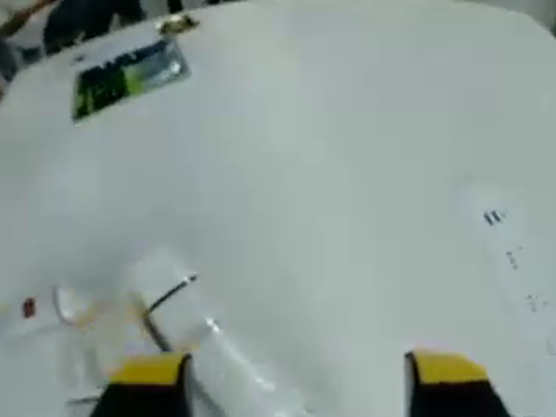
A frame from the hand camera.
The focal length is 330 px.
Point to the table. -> (331, 119)
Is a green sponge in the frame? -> no
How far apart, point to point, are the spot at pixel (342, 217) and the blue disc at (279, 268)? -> blue disc not found
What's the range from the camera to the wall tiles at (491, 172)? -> not visible
